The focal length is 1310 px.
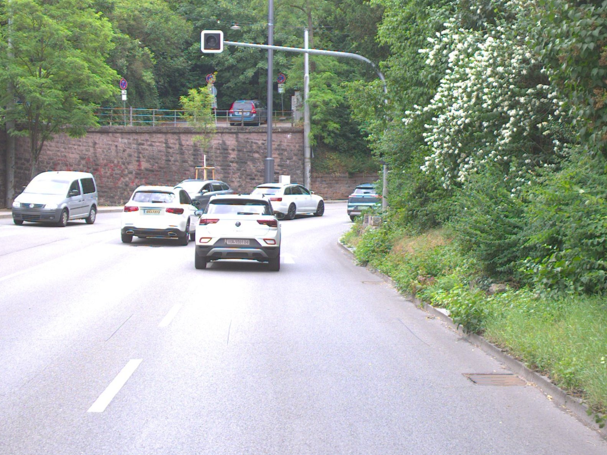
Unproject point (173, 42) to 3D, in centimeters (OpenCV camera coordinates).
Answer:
(-768, -1087, 7766)

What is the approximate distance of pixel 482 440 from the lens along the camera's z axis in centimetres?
874

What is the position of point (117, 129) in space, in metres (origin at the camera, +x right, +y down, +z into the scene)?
(-8.86, -4.62, 62.43)

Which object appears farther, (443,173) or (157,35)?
(157,35)

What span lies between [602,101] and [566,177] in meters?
3.05

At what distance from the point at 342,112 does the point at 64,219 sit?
33.3 metres

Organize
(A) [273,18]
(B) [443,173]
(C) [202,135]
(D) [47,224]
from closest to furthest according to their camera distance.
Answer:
(B) [443,173] < (D) [47,224] < (C) [202,135] < (A) [273,18]

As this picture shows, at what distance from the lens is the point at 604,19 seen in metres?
14.8

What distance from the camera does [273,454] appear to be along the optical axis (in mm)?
8183

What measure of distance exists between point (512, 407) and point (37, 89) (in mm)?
43602

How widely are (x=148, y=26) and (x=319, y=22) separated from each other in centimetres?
1017

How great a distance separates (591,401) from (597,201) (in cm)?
468

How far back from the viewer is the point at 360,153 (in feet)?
247

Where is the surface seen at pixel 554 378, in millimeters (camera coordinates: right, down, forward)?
(2096, 1252, 10991)

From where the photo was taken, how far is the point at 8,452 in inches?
318

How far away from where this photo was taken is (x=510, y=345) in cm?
1302

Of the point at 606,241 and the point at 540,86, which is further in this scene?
the point at 540,86

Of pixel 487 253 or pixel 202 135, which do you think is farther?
pixel 202 135

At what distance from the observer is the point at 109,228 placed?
43490mm

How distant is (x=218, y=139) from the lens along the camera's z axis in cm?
6472

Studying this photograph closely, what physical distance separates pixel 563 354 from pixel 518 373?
111 cm

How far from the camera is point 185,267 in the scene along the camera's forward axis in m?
27.1

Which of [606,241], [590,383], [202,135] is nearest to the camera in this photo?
[590,383]
